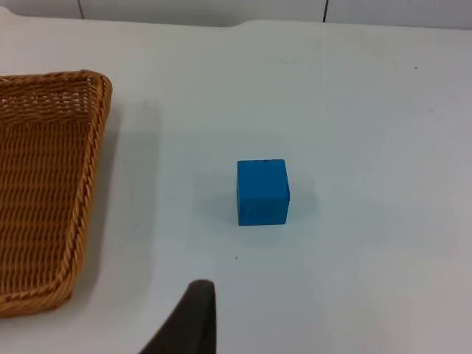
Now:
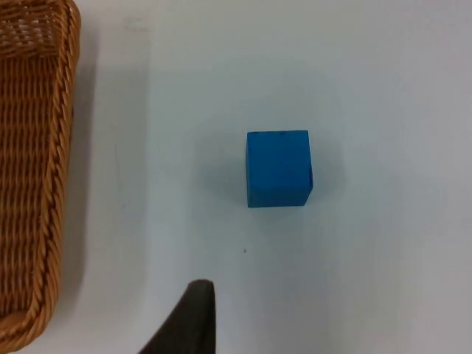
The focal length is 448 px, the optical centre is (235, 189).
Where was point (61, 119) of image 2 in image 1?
[94, 148]
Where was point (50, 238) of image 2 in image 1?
[79, 226]
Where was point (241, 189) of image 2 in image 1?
[233, 213]
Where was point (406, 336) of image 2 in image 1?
[377, 323]
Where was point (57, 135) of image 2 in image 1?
[90, 158]
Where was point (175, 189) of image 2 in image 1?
[178, 213]
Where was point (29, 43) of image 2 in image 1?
[68, 111]
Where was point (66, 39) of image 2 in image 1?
[100, 100]
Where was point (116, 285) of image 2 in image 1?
[125, 284]
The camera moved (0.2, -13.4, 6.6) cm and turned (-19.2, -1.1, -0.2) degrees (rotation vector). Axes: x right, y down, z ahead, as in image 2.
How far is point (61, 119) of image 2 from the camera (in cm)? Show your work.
Same point in image 1: (94, 148)
Lens distortion: small
Corrected for the turn = (94, 148) rotated by (19.2, 1.1, 0.2) degrees = (91, -14)
Shift in y = -14 − 119 = -133 px
Pixels from centre = -14 − 189 = -203 px
Depth = (focal length × move down − pixels from centre × move ahead) ÷ shift = (448 × (-13.4) − (-203) × 6.6) ÷ (-133) = (-6003.2 − (-1339.8)) ÷ (-133) = -4663.4 ÷ (-133) = 35.1 cm
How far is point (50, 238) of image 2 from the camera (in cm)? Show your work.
Same point in image 1: (79, 226)
Lens distortion: small
Corrected for the turn = (79, 226) rotated by (19.2, 1.1, 0.2) degrees = (84, 73)
Shift in y = 73 − 238 = -165 px
Pixels from centre = 73 − 189 = -116 px
Depth = (focal length × move down − pixels from centre × move ahead) ÷ shift = (448 × (-13.4) − (-116) × 6.6) ÷ (-165) = (-6003.2 − (-765.6)) ÷ (-165) = -5237.6 ÷ (-165) = 31.7 cm
